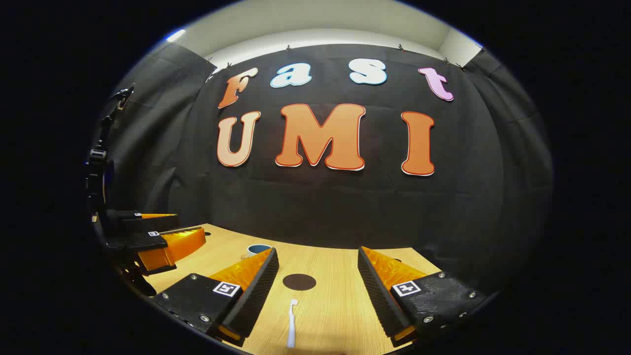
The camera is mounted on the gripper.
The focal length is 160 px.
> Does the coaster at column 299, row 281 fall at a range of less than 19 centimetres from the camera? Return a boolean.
false
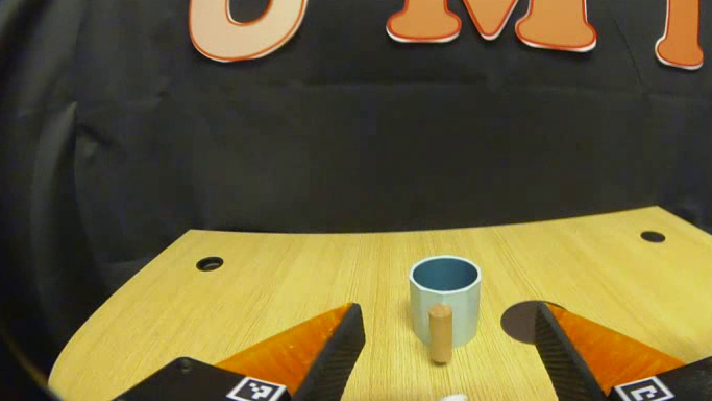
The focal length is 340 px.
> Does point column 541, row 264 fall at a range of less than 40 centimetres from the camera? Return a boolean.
false
